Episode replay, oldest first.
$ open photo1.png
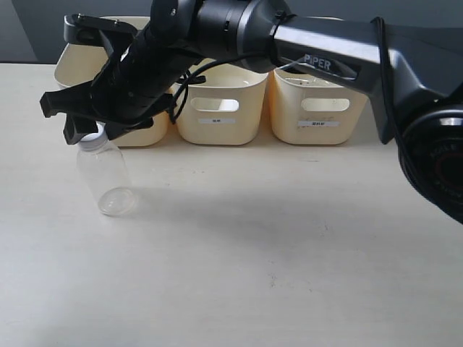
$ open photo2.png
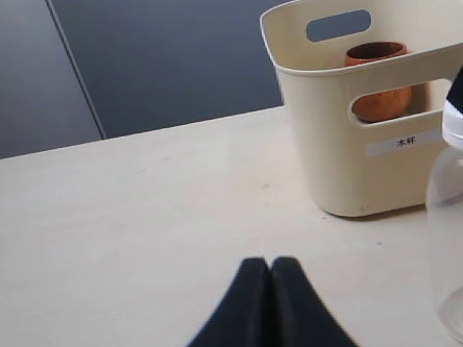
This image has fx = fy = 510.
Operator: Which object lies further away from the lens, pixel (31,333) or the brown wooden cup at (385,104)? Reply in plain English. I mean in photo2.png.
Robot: Checking pixel (31,333) against the brown wooden cup at (385,104), the farther from the camera turns out to be the brown wooden cup at (385,104).
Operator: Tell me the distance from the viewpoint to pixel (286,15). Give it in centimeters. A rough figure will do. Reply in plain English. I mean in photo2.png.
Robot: Judging by eye, pixel (286,15) is 59 cm from the camera.
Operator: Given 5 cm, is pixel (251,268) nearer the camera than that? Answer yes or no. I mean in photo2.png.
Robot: no
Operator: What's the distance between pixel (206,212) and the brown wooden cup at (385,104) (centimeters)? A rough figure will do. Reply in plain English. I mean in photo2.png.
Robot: Pixel (206,212) and the brown wooden cup at (385,104) sit about 23 cm from each other.
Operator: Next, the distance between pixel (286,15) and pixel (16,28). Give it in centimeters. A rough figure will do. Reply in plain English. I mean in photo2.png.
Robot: The straight-line distance between pixel (286,15) and pixel (16,28) is 68 cm.
